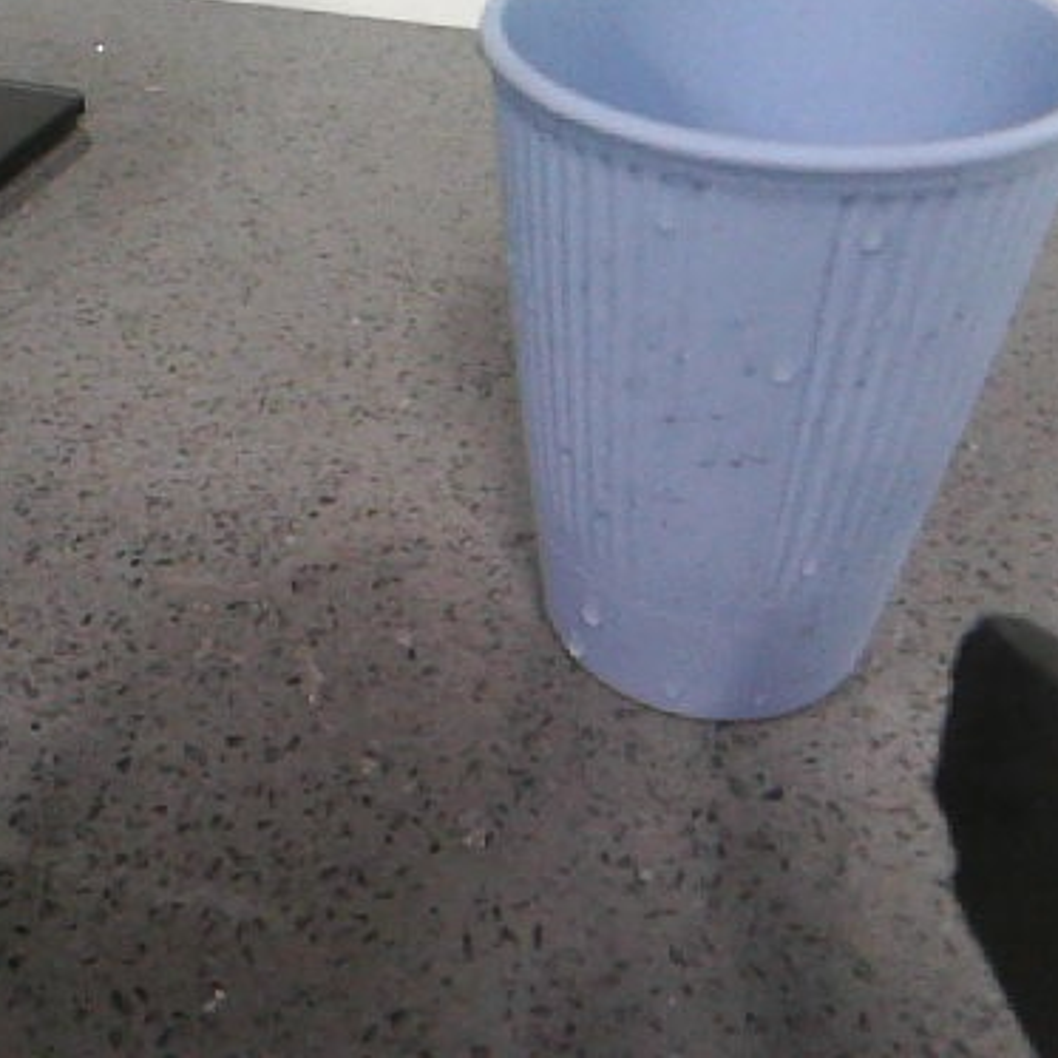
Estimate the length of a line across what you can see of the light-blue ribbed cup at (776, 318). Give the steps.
Real span ≈ 6.5 cm
Edges: (516, 347), (1018, 293)
Span in pixels = √((1018 - 516)² + (347 - 293)²) = 505 px
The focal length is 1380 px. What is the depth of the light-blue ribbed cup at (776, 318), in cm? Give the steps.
Depth = focal length × real span / span in pixels = 1380 × 6.5 / 505 = 17.8 cm
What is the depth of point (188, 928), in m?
0.192
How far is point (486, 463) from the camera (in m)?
0.278
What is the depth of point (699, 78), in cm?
22.1
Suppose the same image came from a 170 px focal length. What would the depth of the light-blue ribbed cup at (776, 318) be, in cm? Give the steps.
Depth = focal length × real span / span in pixels = 170 × 6.5 / 505 = 2.2 cm
